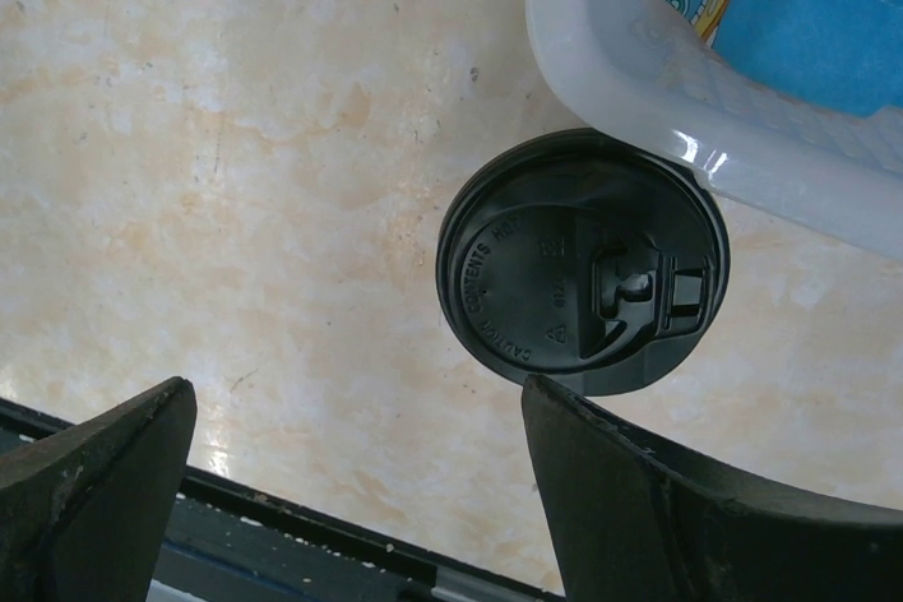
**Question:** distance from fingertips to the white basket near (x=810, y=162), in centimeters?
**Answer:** 12.7 cm

